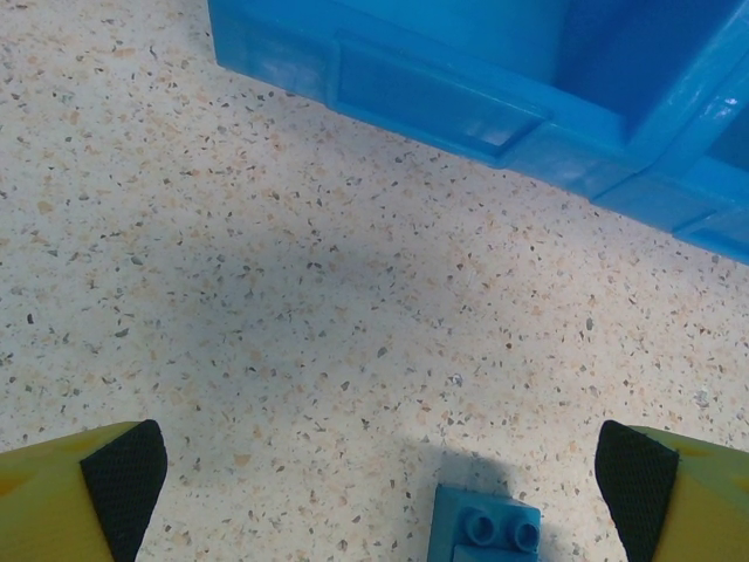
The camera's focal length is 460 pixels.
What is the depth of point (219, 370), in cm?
15.9
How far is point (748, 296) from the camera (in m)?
0.22
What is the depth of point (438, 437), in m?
0.17
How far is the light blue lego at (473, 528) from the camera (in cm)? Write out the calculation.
Physical span ≈ 3.6 cm
Opposite edges: (432, 523), (538, 536)
Apparent span = sqrt((538 - 432)^2 + (536 - 523)^2) = 107 px
Distance from the camera = focal length * physical span / apparent span = 460 * 3.6 / 107 = 15.5 cm
